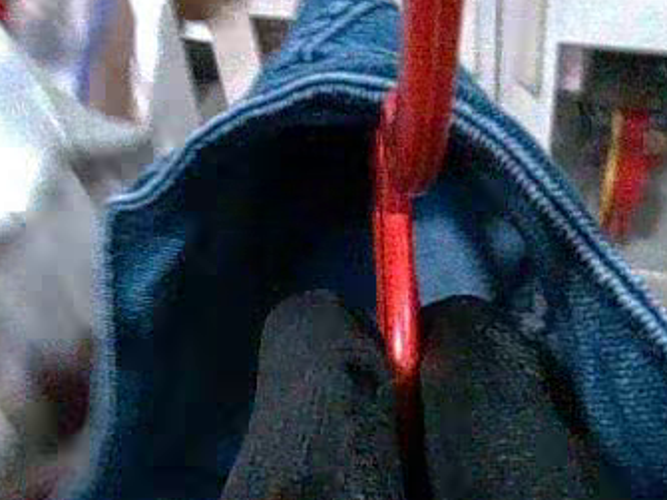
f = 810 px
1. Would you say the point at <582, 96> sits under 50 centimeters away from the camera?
No
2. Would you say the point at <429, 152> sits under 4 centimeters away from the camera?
No
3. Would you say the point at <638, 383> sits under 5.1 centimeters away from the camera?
No
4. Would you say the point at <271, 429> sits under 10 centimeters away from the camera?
Yes
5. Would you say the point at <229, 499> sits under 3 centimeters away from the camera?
No
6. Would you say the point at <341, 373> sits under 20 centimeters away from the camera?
Yes
